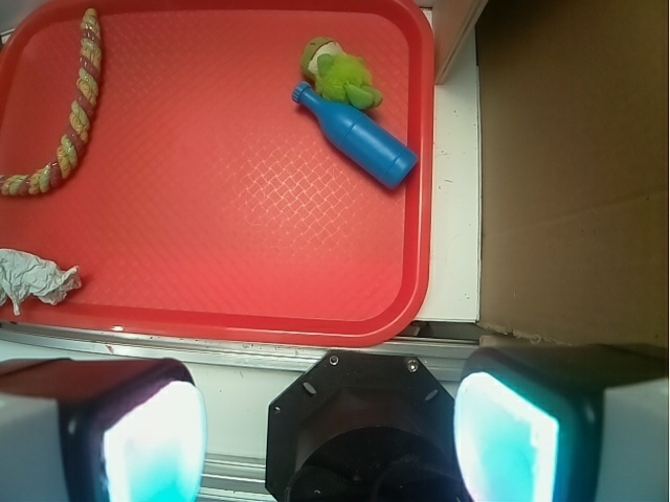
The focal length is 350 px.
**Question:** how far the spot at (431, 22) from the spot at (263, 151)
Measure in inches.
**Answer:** 7.6 inches

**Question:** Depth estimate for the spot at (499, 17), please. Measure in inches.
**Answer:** 10.2 inches

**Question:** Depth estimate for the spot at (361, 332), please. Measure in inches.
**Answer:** 10.9 inches

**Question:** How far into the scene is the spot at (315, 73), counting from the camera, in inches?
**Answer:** 10.6 inches

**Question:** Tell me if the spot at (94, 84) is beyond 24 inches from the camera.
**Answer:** no

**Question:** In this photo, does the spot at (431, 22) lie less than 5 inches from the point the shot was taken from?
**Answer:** no

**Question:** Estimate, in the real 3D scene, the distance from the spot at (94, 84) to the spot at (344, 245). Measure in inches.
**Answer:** 10.2 inches

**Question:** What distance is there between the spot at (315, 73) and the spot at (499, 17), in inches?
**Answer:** 6.1 inches

